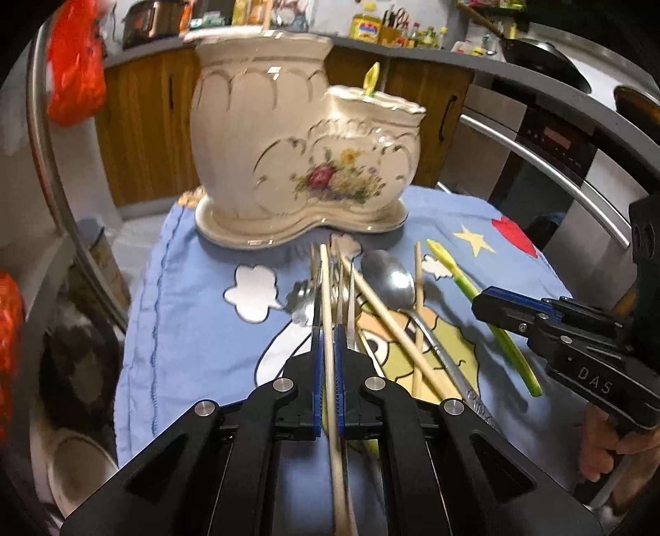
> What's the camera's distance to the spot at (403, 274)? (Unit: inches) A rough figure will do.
Its depth is about 7 in.
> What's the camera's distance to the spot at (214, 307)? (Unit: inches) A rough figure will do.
Its depth is about 6 in.
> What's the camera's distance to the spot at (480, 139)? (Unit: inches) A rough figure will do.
Its depth is about 19 in.
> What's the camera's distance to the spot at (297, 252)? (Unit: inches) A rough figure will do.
Its depth is about 8 in.
